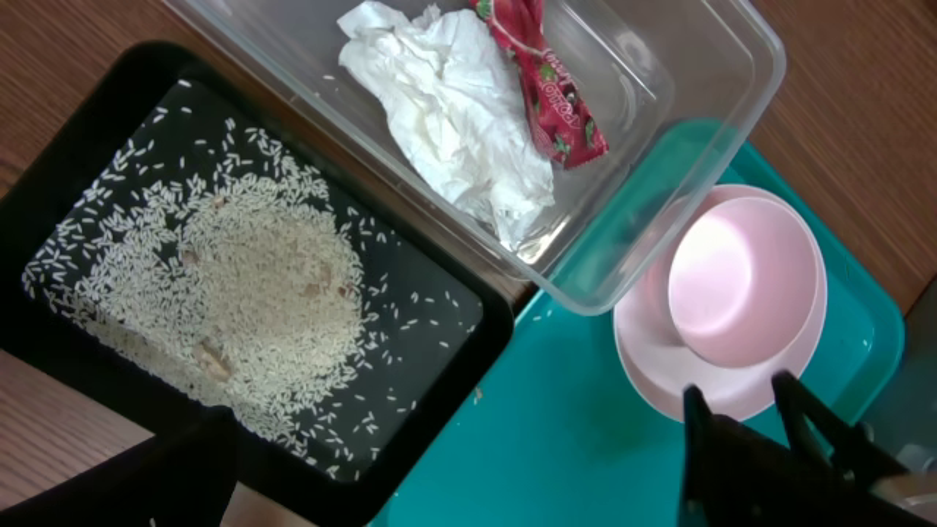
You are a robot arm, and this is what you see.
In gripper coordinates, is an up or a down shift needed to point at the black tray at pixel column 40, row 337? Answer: Down.
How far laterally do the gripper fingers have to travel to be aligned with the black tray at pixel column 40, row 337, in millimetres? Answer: Left: 260 millimetres.
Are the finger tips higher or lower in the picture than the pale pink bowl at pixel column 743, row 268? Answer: Lower.
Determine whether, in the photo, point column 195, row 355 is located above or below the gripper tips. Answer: Above.
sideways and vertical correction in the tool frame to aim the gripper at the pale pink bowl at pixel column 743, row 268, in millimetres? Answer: Right: 218 millimetres; down: 97 millimetres.
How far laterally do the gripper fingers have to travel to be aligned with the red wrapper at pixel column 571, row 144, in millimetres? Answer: Right: 62 millimetres.
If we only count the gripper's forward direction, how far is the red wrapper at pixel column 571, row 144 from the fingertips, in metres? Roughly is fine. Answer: 0.22 metres.
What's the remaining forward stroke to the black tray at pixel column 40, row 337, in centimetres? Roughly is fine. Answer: 16 centimetres.
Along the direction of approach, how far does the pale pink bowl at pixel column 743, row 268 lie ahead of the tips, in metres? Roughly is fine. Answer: 0.27 metres.
